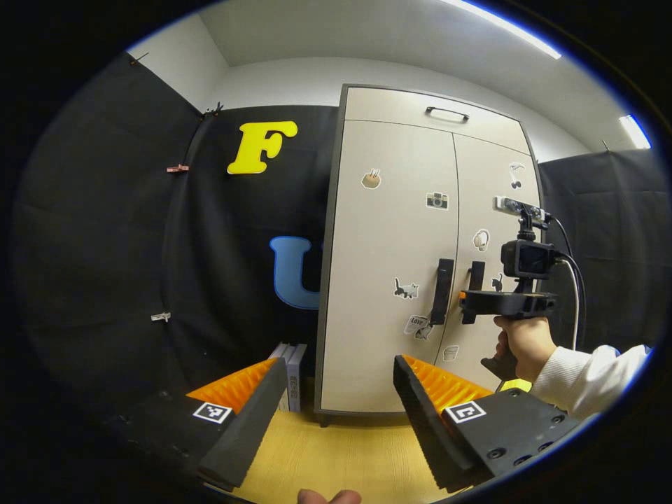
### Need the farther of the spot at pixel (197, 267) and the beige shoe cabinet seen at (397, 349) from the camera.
spot at pixel (197, 267)

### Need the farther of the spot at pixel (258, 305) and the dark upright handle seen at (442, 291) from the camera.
spot at pixel (258, 305)

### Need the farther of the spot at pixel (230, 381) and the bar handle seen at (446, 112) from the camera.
bar handle seen at (446, 112)

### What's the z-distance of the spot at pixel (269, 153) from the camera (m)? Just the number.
0.855

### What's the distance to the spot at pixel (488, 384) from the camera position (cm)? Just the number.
40.0

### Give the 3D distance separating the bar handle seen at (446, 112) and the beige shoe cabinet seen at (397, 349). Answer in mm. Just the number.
657

